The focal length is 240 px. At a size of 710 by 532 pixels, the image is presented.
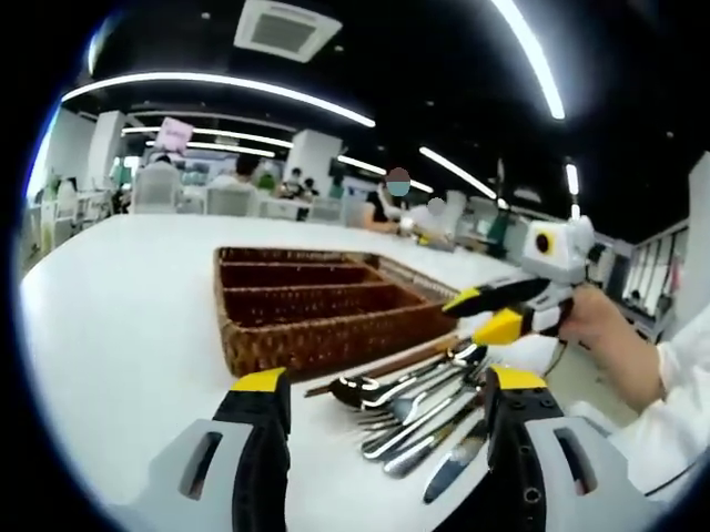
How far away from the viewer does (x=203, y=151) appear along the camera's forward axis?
3.283m

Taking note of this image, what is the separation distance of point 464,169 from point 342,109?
2546 millimetres

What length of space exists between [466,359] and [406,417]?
116 mm

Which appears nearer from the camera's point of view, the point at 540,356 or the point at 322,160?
the point at 540,356

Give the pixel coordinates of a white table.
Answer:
[122, 333]

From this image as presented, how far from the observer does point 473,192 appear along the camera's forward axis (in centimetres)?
422.7

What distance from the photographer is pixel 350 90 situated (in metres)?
2.753

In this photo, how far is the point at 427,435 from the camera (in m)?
0.151

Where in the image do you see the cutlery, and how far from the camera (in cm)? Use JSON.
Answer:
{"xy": [414, 422], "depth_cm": 16.3}

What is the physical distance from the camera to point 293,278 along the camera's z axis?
340 mm

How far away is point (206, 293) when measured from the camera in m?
0.267

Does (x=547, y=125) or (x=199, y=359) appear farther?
(x=547, y=125)

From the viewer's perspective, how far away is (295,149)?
12.005 feet

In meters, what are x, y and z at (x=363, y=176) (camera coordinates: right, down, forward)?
(-0.293, -1.835, 4.234)

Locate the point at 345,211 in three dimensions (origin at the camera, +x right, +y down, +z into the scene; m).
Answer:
(-0.272, -0.509, 1.884)

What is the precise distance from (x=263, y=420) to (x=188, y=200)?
254.9cm

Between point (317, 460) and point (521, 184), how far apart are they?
503.8 cm

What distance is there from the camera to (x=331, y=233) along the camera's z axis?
99.4cm
